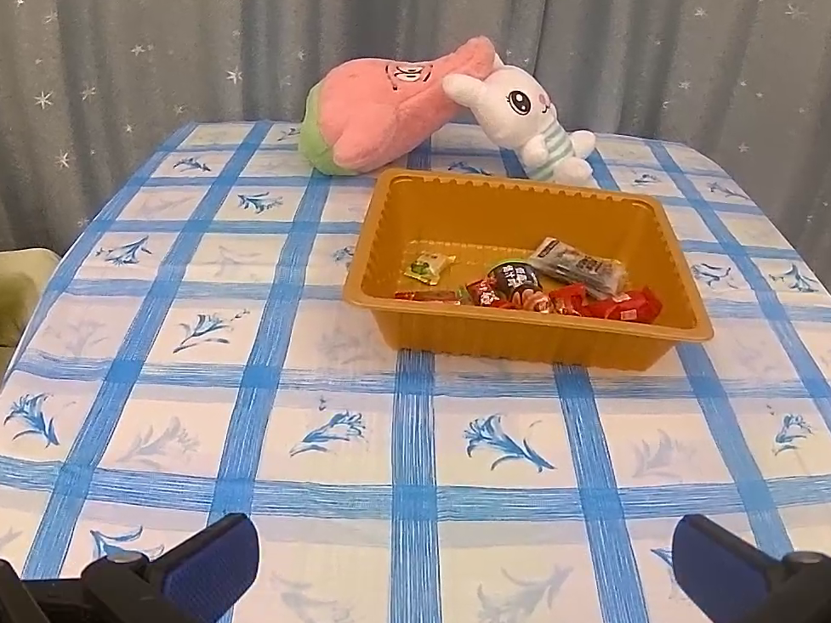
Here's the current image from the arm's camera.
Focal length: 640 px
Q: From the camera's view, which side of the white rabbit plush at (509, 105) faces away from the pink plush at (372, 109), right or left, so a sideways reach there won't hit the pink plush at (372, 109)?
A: right
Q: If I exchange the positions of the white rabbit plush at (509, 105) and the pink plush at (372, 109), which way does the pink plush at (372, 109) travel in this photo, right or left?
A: right
